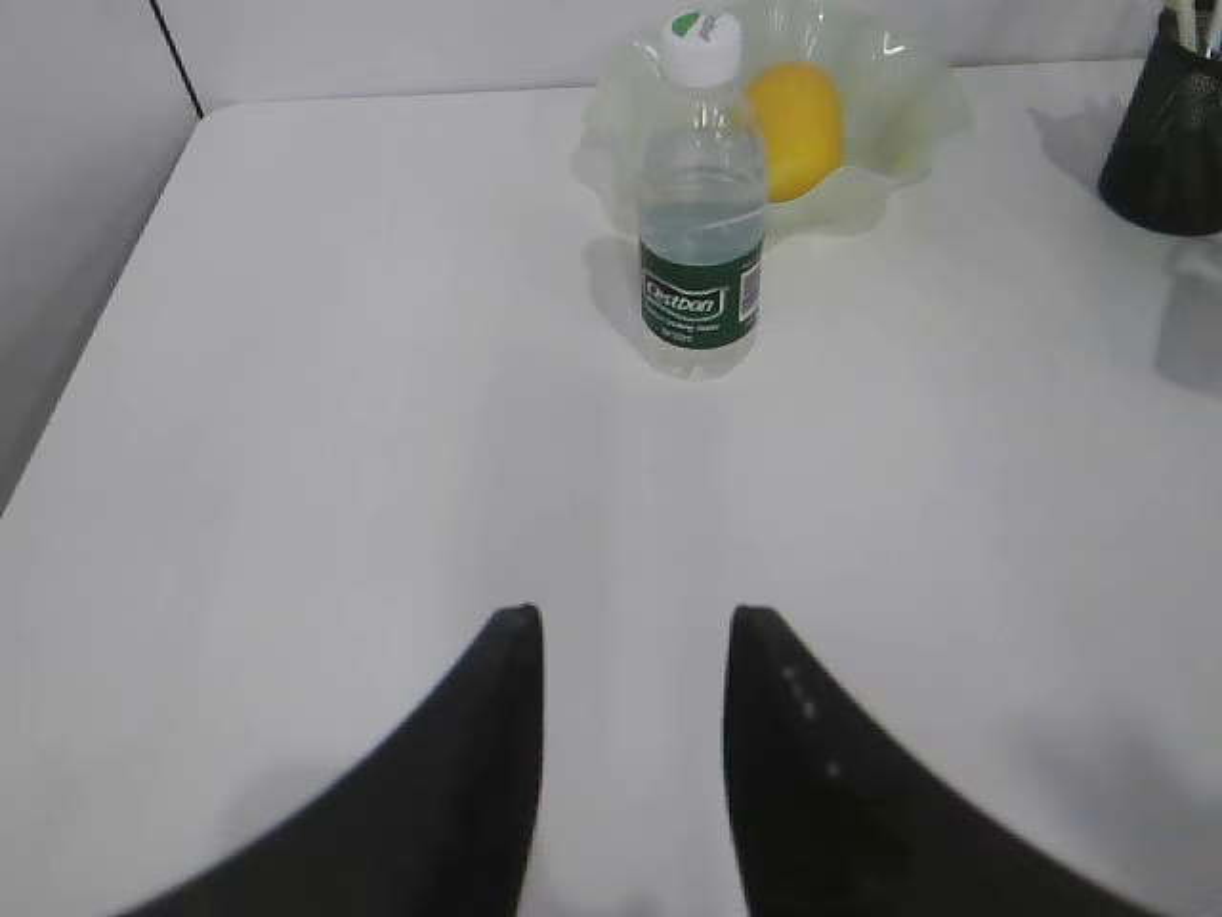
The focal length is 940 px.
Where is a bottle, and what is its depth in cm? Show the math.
Position in the image: (701, 182)
Opposite edges: (638, 195), (766, 195)
Apparent size = 766 − 638 = 128 px
Real size ≈ 5.5 cm
Depth = focal length × real size ÷ apparent size = 940 × 5.5 ÷ 128 = 40.4 cm
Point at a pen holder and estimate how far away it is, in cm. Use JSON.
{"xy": [1159, 180], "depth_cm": 51.4}
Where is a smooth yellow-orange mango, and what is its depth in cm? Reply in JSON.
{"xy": [795, 100], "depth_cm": 53.2}
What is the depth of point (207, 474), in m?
0.45
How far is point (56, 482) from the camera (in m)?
0.45
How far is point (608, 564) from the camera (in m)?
0.41
